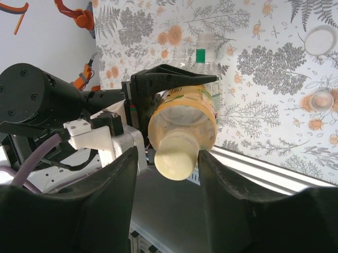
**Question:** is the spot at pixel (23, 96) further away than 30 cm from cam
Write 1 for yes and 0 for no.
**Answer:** 0

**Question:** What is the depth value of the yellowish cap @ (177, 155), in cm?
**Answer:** Looks like 14.4 cm.

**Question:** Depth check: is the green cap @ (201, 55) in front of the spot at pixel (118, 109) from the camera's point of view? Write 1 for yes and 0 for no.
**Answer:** 0

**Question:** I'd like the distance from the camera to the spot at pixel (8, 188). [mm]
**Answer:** Estimated at 35 mm.

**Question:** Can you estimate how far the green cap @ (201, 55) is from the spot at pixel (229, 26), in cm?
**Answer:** Close to 8.3 cm.

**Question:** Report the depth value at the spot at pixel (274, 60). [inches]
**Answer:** The camera is 15.0 in from the spot at pixel (274, 60).

